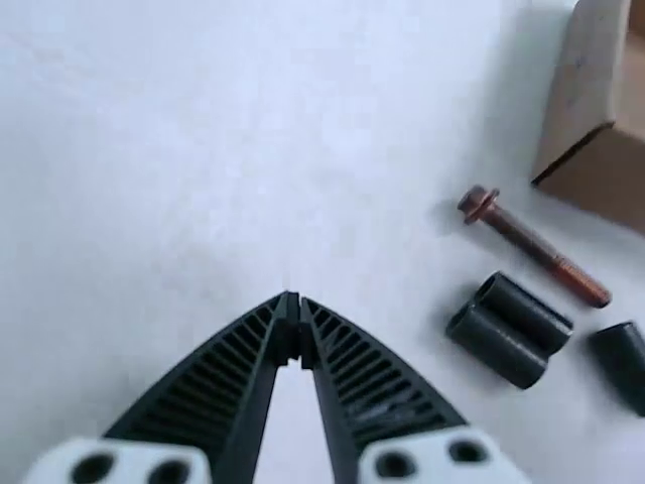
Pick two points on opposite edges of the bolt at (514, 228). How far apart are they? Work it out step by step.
Physical span ≈ 7.1 cm
Edge pixels: (464, 195), (608, 290)
Span in pixels = √((608 − 464)² + (290 − 195)²) = 173 px
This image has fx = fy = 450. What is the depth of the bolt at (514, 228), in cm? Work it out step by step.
Depth = focal length × physical span / span in pixels = 450 × 7.1 / 173 = 18.5 cm
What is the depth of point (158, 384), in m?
0.094
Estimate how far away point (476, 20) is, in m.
0.256
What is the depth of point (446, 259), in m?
0.193
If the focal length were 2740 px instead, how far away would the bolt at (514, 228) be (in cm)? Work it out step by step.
Depth = focal length × physical span / span in pixels = 2740 × 7.1 / 173 = 112.5 cm
